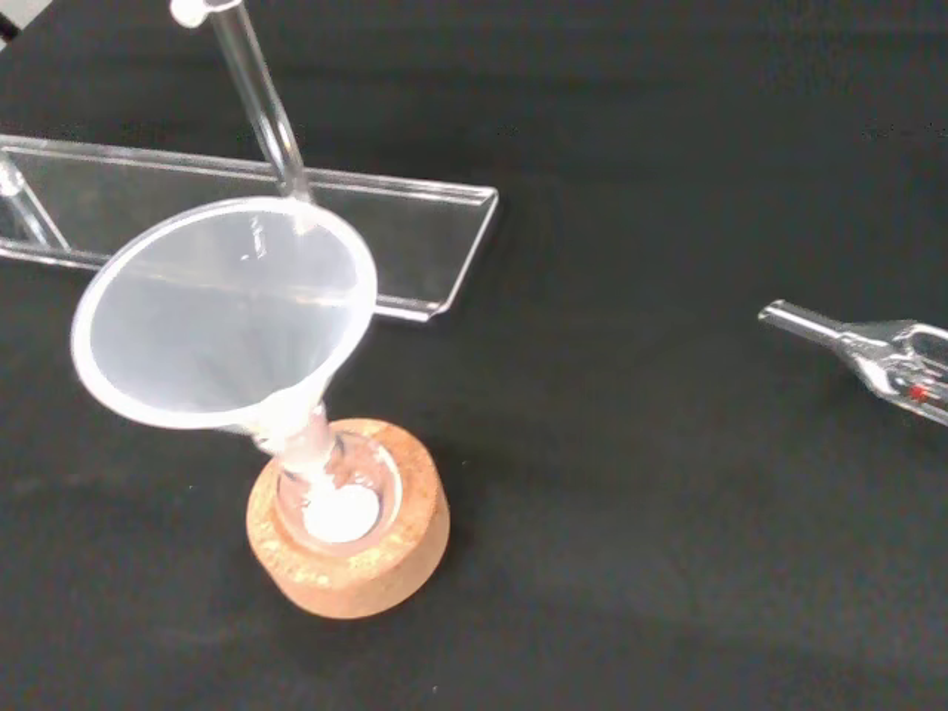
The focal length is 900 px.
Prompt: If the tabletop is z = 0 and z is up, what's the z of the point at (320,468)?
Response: Its height is 6.3 centimeters.

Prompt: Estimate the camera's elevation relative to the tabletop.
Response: The camera is at 33.9 centimeters.

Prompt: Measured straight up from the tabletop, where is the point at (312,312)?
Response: Its height is 12.5 centimeters.

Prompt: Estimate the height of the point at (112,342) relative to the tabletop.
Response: It's 14.7 centimeters up.

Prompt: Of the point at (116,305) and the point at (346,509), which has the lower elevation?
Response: It's the point at (346,509).

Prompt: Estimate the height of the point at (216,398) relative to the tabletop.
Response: Its height is 11.4 centimeters.

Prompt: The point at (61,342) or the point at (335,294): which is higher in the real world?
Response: The point at (335,294) is higher.

